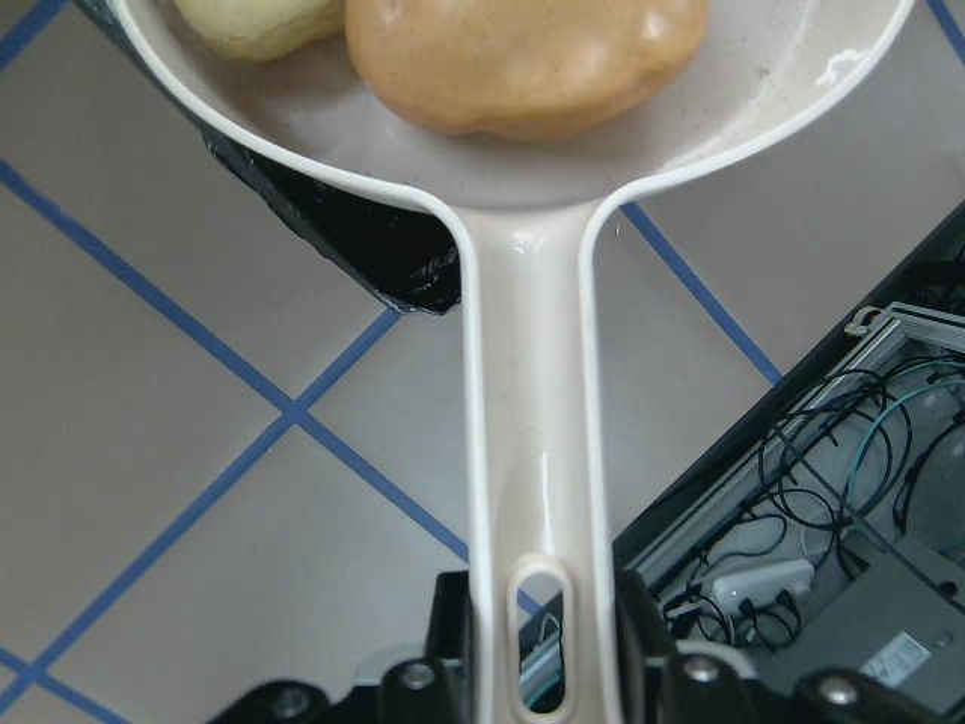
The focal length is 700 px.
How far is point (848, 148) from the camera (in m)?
0.473
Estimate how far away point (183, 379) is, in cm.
44.2
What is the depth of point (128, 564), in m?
0.486
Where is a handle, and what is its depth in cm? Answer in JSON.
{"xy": [537, 496], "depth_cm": 15.6}
